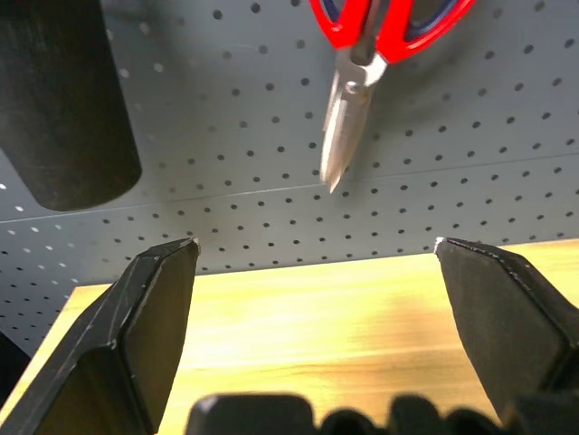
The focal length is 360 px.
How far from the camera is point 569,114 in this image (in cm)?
24.1

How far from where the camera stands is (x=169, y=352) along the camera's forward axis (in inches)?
3.06

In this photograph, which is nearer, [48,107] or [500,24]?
[48,107]

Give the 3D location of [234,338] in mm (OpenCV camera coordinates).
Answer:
(-44, 98, 298)

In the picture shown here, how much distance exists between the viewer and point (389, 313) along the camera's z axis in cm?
29.1

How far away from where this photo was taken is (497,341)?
0.250 ft

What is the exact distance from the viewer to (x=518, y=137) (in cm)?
25.3

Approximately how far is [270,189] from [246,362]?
137mm

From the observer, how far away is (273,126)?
0.252 metres

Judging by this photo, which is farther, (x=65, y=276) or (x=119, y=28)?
(x=65, y=276)

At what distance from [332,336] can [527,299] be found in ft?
0.757

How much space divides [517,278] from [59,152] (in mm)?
189

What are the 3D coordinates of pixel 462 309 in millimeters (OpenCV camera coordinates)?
(44, 22, 90)

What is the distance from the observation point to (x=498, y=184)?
280 mm

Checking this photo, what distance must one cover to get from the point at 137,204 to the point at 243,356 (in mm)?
156

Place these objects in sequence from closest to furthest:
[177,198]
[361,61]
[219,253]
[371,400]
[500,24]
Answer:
1. [361,61]
2. [500,24]
3. [371,400]
4. [177,198]
5. [219,253]

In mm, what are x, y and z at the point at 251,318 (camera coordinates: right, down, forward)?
(-31, 84, 310)

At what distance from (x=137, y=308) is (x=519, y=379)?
0.076 metres

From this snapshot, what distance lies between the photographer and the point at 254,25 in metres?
0.209

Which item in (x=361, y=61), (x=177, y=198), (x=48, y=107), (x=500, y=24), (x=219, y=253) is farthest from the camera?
(x=219, y=253)

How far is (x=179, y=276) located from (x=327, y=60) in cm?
18.2

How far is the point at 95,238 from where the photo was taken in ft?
1.097
